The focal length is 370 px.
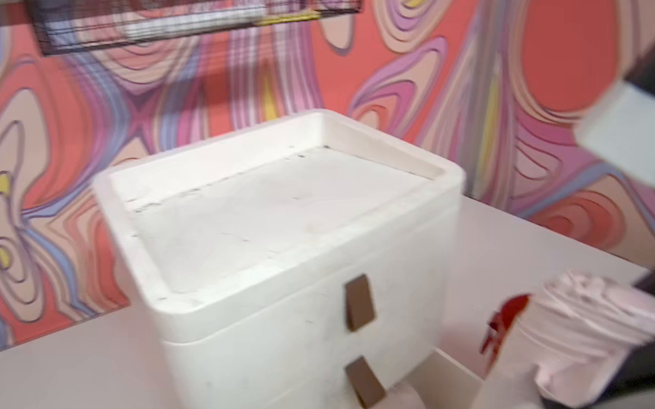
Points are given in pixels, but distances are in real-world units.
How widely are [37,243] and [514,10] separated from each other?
3.064ft

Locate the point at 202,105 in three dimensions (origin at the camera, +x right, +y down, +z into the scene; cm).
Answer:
(-20.8, -15.2, 59.0)

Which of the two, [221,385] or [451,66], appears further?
[451,66]

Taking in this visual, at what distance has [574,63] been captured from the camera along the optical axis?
2.438ft

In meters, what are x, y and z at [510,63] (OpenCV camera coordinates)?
(0.343, -0.251, 0.833)

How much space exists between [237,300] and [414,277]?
0.520 ft

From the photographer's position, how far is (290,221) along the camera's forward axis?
282 millimetres

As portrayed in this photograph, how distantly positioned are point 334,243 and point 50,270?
531 millimetres

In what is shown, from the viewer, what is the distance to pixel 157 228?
28.1cm

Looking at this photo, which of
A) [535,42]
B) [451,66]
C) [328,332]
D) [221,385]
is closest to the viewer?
[221,385]

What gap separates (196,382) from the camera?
0.658ft

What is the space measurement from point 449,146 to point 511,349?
0.76 meters

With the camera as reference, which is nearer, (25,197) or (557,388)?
(557,388)

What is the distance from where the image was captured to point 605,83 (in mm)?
712

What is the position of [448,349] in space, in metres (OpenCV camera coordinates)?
(0.148, 0.176, 0.494)

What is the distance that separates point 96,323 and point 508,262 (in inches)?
26.76

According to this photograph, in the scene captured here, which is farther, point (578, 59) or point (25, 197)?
point (578, 59)

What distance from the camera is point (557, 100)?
0.78m

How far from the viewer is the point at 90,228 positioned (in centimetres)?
53.0

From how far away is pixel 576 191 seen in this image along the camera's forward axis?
30.72 inches

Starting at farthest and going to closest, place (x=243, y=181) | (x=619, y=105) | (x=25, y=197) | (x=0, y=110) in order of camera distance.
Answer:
(x=25, y=197), (x=0, y=110), (x=243, y=181), (x=619, y=105)

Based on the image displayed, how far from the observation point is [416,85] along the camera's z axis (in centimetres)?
81.3

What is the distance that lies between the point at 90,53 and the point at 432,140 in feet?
2.25
